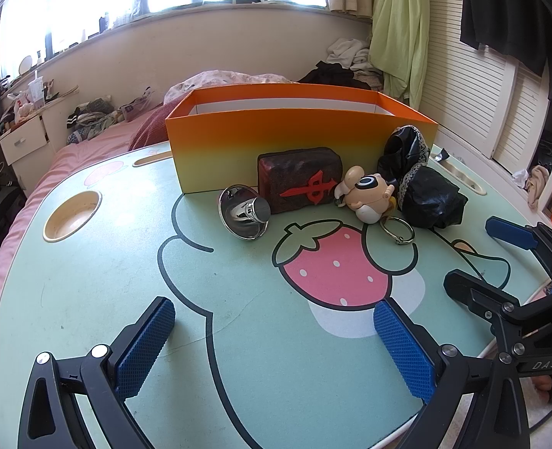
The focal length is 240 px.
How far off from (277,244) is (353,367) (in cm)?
8.7

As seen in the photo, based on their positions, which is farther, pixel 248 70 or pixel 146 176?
pixel 248 70

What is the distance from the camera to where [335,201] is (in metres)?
0.179

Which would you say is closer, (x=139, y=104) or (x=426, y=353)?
(x=426, y=353)

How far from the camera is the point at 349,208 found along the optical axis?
178 mm

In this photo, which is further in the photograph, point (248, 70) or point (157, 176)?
point (248, 70)

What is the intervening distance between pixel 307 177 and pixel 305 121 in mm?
42

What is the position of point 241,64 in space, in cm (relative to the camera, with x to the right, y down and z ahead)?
(-19.4, -91.7, 111.5)

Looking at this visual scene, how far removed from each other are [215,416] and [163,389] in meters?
0.028

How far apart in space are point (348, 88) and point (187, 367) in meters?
0.320

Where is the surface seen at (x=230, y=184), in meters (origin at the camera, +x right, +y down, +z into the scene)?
(-0.037, -0.033, 0.189)

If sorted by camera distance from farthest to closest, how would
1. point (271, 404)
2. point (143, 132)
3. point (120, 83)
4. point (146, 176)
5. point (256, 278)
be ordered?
1. point (120, 83)
2. point (143, 132)
3. point (146, 176)
4. point (256, 278)
5. point (271, 404)

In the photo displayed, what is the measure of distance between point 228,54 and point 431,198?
1.365m

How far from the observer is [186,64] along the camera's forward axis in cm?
103.7

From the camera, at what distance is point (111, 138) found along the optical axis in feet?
2.824

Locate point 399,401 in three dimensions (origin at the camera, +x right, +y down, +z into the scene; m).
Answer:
(0.058, 0.082, 0.075)

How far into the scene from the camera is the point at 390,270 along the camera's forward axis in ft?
0.439

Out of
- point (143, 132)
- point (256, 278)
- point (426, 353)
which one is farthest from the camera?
point (143, 132)

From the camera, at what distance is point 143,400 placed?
0.244 ft

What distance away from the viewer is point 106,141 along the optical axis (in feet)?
2.779

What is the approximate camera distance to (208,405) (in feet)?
0.256

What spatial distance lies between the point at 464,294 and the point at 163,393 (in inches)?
6.77

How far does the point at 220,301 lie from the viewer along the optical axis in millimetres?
119
